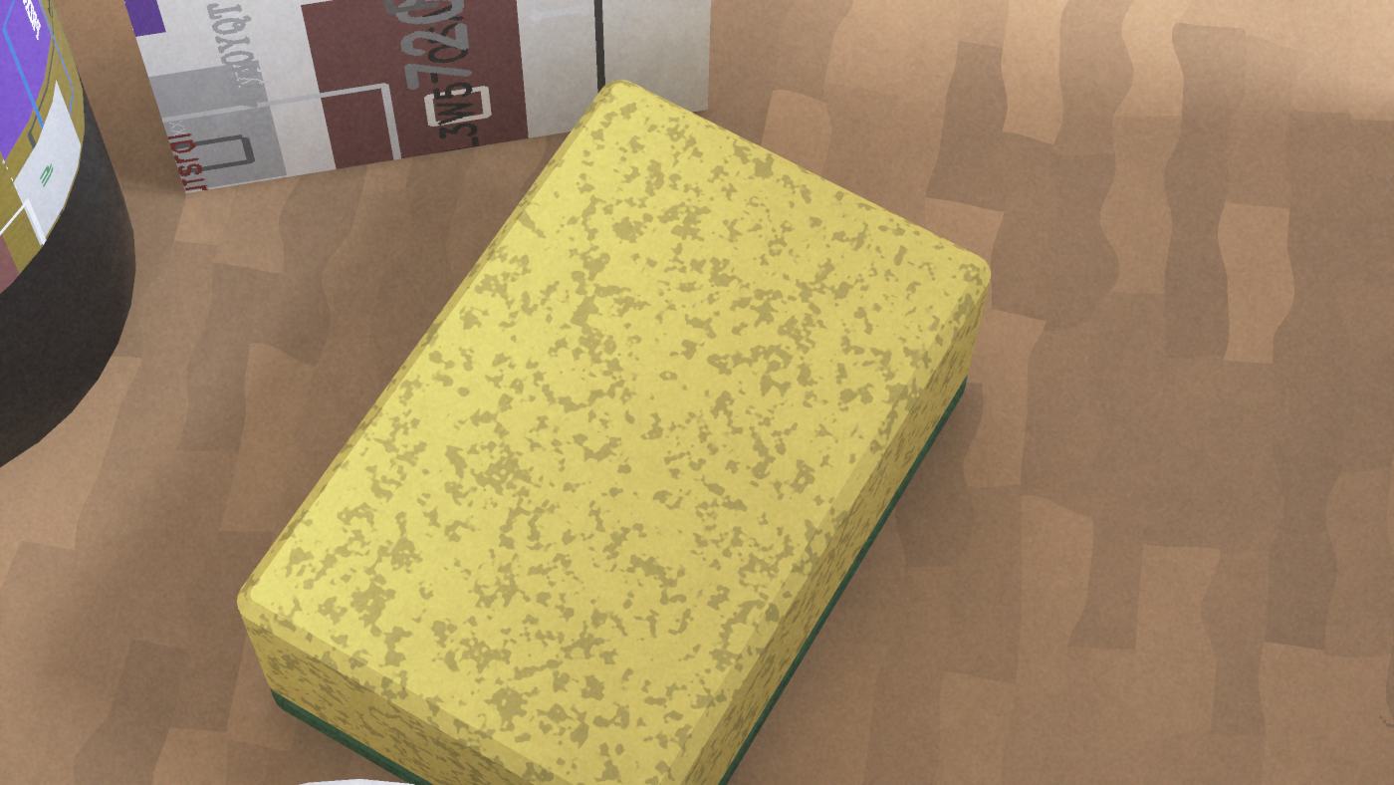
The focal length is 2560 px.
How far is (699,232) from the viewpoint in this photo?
0.358m

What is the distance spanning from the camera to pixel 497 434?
34.4cm

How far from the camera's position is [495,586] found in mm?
334

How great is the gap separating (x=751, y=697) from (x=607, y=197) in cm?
7.3

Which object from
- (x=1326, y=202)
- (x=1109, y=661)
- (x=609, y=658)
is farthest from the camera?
(x=1326, y=202)

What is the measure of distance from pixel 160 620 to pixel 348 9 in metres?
0.092

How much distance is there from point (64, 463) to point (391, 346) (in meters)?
0.052

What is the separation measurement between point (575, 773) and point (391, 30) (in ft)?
0.387

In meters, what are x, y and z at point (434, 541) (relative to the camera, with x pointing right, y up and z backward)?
(-0.034, -0.020, -0.336)

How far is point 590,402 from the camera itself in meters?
0.346

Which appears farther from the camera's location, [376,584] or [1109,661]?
[1109,661]

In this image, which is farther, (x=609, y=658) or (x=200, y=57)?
(x=200, y=57)

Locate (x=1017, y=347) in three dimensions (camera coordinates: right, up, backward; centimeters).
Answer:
(4.9, 0.7, -39.3)

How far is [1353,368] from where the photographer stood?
0.392 metres

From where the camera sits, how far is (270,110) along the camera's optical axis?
1.271 ft

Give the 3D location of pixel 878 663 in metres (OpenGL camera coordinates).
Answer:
(0.026, -0.039, -0.370)

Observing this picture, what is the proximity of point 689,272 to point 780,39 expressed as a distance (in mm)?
77

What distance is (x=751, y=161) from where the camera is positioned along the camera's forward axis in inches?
14.31

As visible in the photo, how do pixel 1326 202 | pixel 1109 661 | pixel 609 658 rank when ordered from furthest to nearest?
pixel 1326 202, pixel 1109 661, pixel 609 658

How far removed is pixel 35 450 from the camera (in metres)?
0.384

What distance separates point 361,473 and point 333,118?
7.5 cm

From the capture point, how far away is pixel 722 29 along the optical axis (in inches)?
16.51
